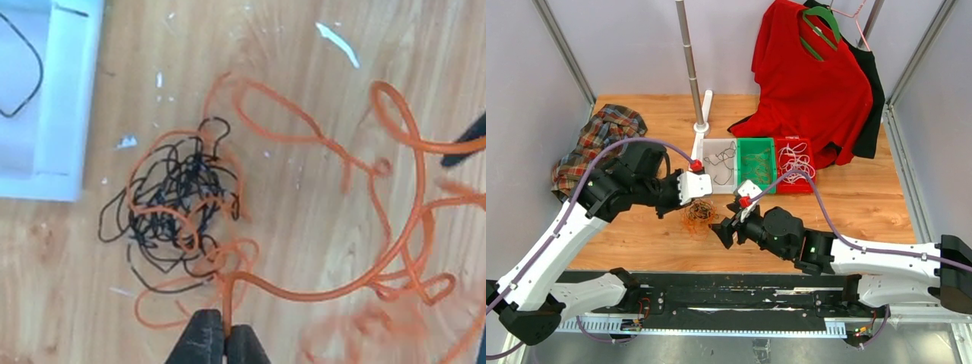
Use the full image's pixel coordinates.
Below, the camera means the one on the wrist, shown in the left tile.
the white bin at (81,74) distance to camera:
38 cm.
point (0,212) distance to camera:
42 cm.
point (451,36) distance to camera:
37 cm.
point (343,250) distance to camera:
38 cm.
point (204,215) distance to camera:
39 cm.
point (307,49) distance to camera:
38 cm.
